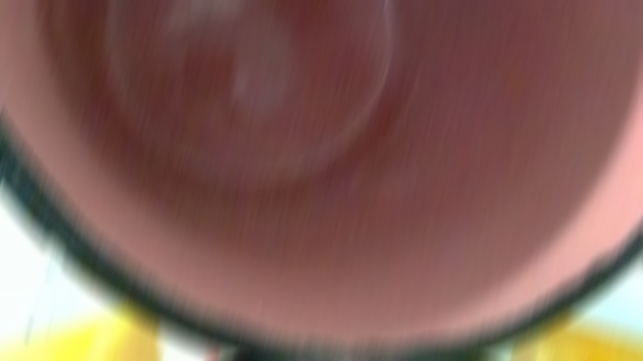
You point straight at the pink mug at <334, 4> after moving 1 mm left and 16 mm up.
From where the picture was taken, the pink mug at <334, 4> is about 176 mm away.
